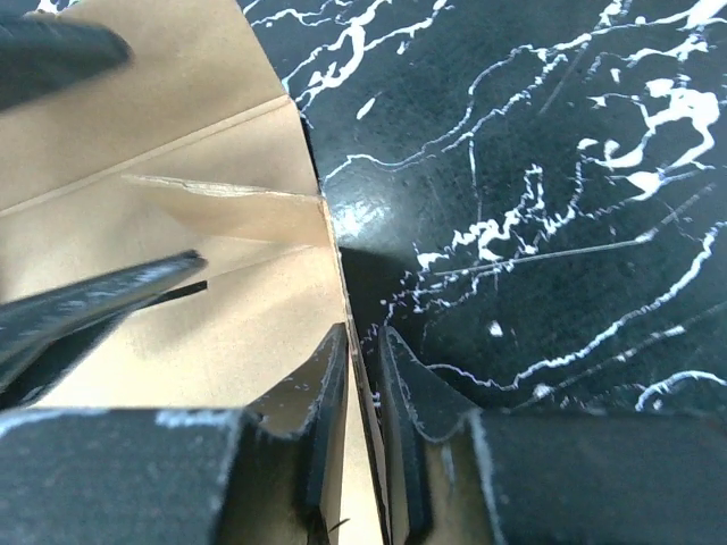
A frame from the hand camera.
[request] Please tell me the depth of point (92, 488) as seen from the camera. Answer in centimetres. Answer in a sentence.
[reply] As far as I can tell, point (92, 488) is 3.1 cm from the camera.
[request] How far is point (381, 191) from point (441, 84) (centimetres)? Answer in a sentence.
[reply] Point (381, 191) and point (441, 84) are 4.8 cm apart.
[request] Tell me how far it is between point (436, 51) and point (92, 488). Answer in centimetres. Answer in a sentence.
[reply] In the real scene, point (436, 51) and point (92, 488) are separated by 18.5 cm, point to point.
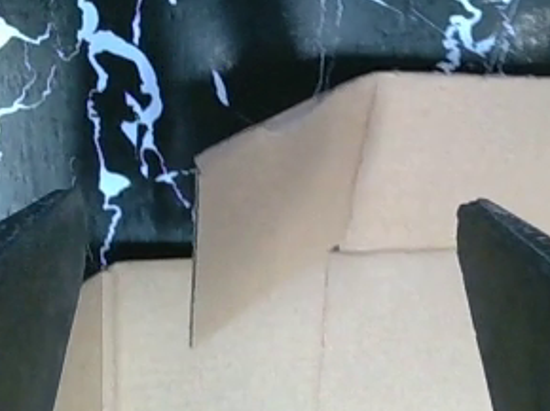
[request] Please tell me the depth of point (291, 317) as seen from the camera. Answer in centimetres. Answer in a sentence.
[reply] As far as I can tell, point (291, 317) is 22.3 cm from the camera.
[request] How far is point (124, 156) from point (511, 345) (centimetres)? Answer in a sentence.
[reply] Point (124, 156) and point (511, 345) are 11.8 cm apart.
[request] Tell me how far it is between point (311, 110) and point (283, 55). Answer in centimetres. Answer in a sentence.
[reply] In the real scene, point (311, 110) and point (283, 55) are separated by 3.9 cm, point to point.
